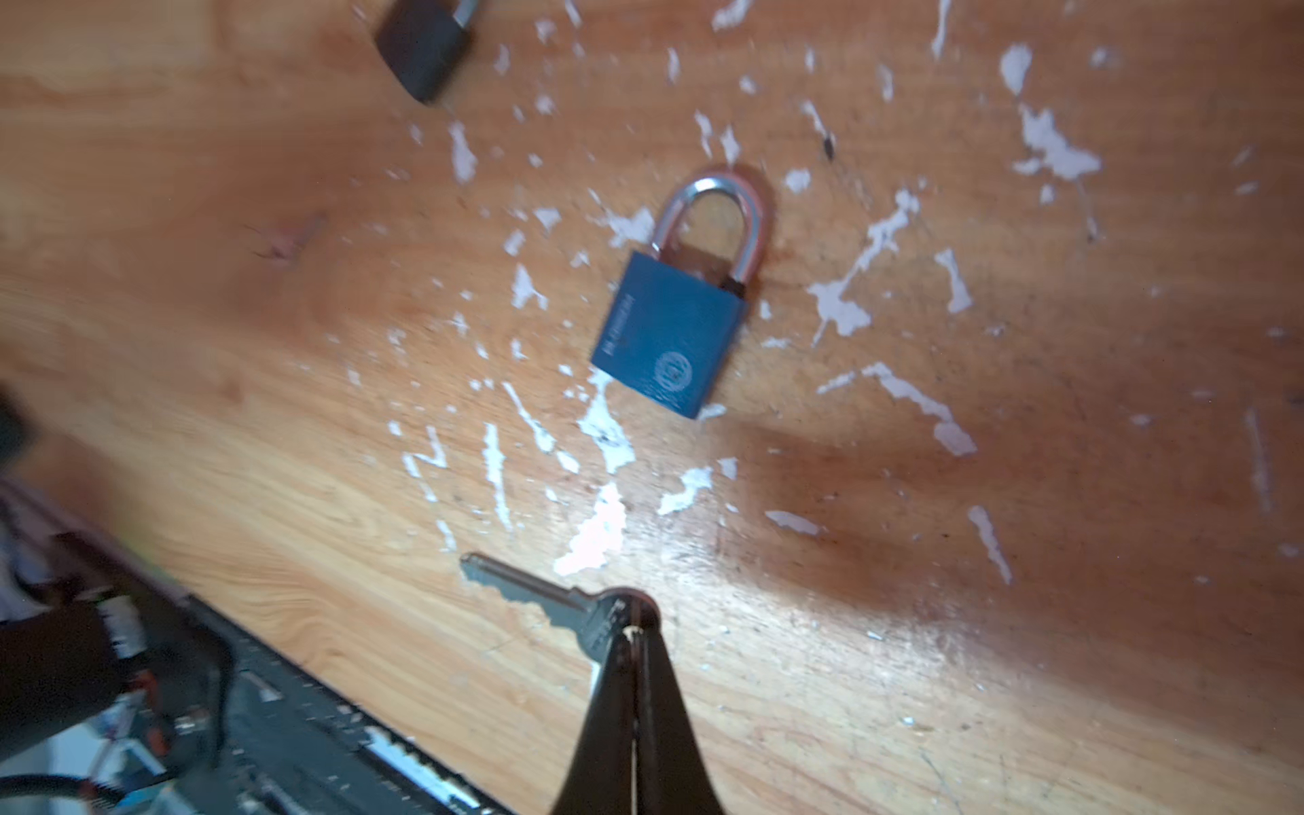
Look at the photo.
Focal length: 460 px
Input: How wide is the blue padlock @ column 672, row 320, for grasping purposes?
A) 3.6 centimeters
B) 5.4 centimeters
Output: A
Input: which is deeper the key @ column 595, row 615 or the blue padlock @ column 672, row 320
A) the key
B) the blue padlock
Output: B
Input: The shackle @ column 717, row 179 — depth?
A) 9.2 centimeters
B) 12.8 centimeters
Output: B
